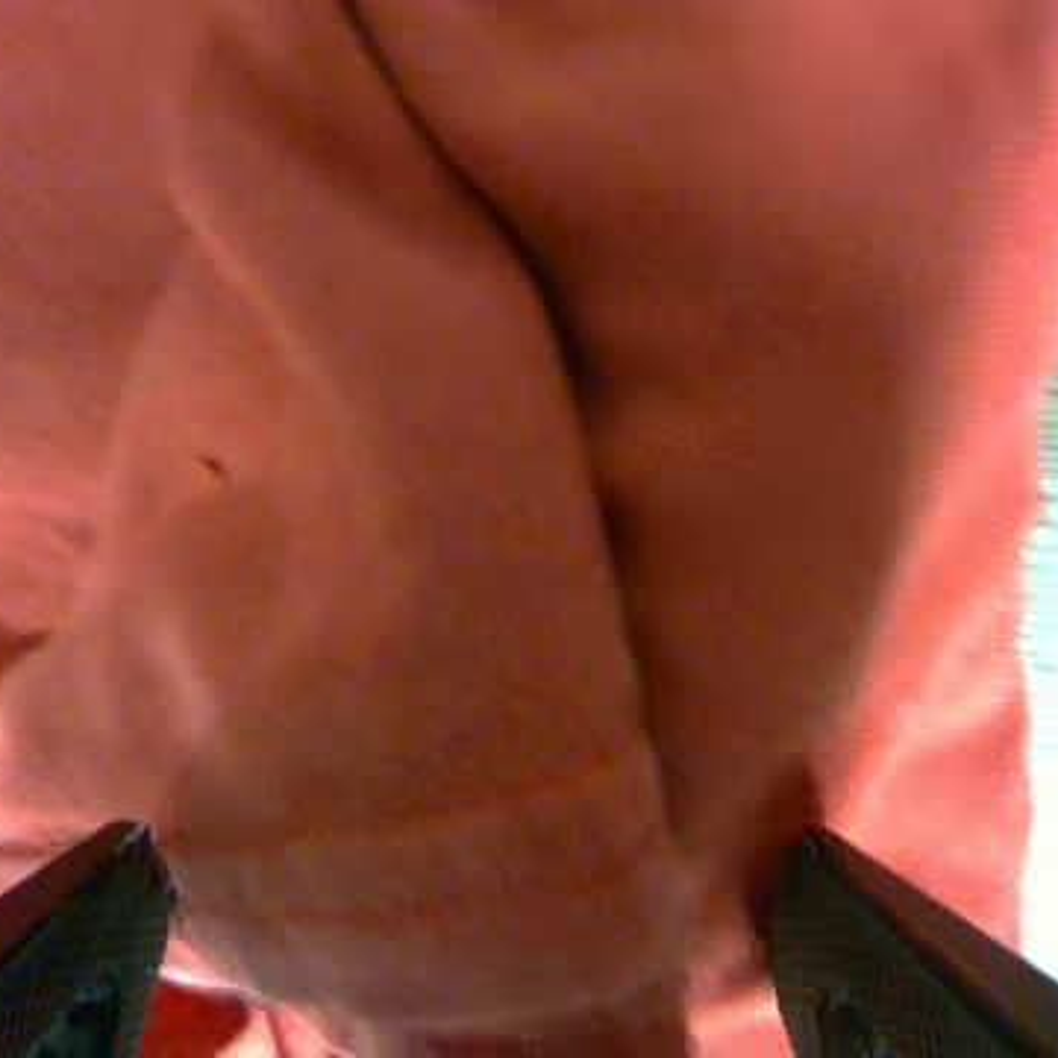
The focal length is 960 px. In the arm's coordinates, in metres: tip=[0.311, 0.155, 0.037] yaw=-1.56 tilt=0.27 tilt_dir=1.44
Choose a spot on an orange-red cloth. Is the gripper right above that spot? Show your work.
Orange-red cloth: pixel (333, 401)
Spot straight below the gripper: (463, 876)
Gap right in the image ≈ -0.020 m
Gap up in the image ≈ 0.043 m
Image right, in the arm's axes = (cos(yaw), sin(yaw)) = (cos(-1.56), sin(-1.56)) = (0.011, -1.000)
Image up, in the arm's axes = (-sin(yaw), cos(yaw)) = (1.000, 0.011)
Move = gap right × image right + gap up × image up = -0.020 × (0.011, -1.000) + 0.043 × (1.000, 0.011) = (0.043, 0.020) m
Target = tip + move = (0.311, 0.155) + (0.043, 0.020) = (0.354, 0.175) m
Distance to move = √(0.043² + 0.020²) = 0.047 m
Lined up (within 0.02 m)? 0.047 ≥ 0.02, so no
